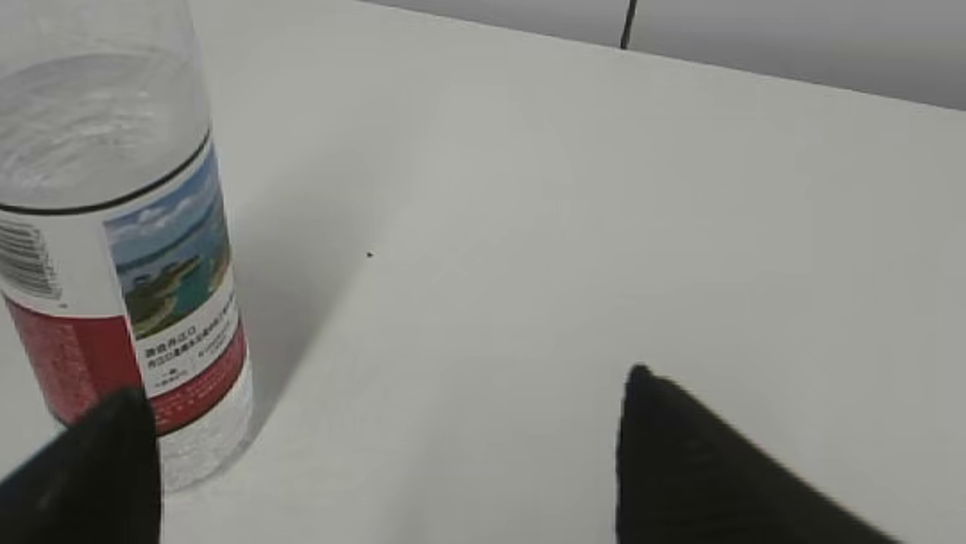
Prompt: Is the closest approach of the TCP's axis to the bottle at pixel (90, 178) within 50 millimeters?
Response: No.

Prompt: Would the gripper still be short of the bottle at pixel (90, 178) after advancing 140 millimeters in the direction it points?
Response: No.

